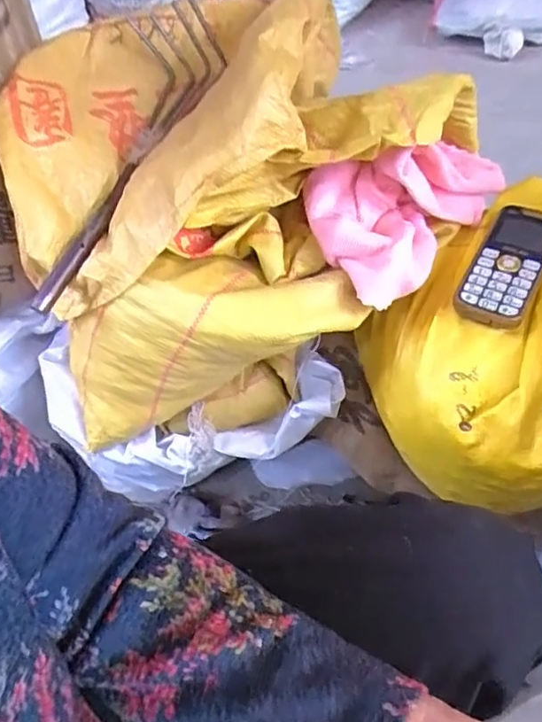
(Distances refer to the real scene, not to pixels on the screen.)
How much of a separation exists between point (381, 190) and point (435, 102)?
80 millimetres

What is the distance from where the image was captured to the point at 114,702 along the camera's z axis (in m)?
0.30

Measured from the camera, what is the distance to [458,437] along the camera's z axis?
17.82 inches

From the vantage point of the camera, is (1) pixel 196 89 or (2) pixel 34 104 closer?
(2) pixel 34 104

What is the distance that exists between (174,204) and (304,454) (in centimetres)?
44.3

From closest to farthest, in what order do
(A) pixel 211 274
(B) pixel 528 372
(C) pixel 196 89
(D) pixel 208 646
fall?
(D) pixel 208 646 → (B) pixel 528 372 → (A) pixel 211 274 → (C) pixel 196 89

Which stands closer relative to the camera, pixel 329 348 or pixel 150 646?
pixel 150 646

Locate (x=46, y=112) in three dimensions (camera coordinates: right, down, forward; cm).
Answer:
(-19.6, -21.7, 50.6)

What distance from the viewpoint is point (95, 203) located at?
0.51 m

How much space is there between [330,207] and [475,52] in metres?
1.44

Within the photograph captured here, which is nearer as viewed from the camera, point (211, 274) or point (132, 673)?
point (132, 673)

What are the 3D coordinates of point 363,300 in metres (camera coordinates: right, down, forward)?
(0.079, -0.051, 0.477)

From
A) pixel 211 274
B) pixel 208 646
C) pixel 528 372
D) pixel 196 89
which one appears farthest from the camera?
pixel 196 89

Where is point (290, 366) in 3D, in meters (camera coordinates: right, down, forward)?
(0.020, 0.006, 0.584)

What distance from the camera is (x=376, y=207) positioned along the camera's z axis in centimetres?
51.7

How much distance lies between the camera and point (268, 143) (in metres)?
0.43

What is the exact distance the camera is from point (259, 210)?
1.641ft

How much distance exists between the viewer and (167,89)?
564 mm

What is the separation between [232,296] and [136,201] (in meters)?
0.11

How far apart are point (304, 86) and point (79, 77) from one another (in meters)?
0.27

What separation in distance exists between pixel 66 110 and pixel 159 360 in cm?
24.4

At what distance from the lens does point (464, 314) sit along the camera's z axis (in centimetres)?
47.4

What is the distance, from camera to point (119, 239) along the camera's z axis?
46.5 cm
